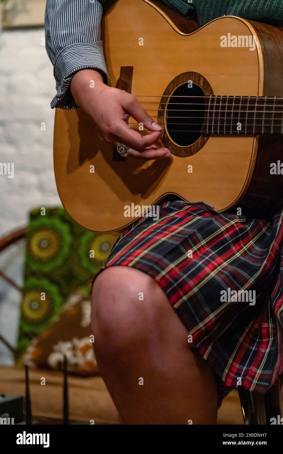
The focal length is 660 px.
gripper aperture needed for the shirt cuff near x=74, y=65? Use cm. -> About 9.2 cm.
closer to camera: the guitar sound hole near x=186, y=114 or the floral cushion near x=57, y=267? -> The guitar sound hole.
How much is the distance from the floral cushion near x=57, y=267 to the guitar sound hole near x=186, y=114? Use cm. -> About 76.6 cm.
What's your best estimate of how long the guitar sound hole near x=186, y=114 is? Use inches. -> About 4.0 in.
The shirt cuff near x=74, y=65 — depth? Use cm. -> About 105.4 cm.
